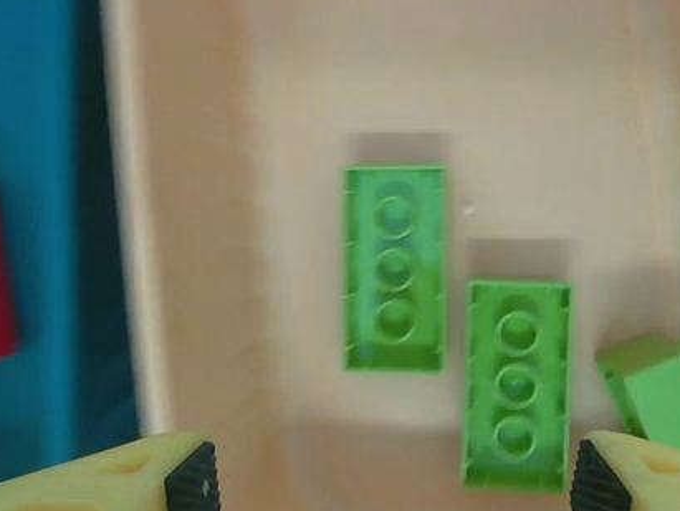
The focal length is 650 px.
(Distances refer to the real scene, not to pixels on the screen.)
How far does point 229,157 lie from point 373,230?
0.05m

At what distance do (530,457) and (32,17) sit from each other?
224mm

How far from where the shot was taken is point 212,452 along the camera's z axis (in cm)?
9.5

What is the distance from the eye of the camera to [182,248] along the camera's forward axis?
6.83 inches

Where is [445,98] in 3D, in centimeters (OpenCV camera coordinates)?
(3.4, -5.1, 20.5)

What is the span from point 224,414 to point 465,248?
0.290ft

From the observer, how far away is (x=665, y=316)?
0.19m

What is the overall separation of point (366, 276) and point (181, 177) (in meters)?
0.06

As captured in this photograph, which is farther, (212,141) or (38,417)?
(38,417)

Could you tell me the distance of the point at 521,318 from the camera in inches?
7.58

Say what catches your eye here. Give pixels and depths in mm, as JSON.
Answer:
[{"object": "orange tub", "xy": [186, 73], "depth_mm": 179}]

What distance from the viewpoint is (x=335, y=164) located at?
8.37 inches

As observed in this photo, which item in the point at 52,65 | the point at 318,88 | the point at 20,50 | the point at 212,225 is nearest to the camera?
the point at 52,65

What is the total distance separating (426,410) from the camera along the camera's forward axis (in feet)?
0.69

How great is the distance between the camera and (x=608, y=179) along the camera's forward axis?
0.20 meters

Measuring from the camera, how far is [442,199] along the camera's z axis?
0.20m

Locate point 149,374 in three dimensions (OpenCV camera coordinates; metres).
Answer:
(-0.046, 0.028, 0.161)

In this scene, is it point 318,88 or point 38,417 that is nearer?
point 318,88
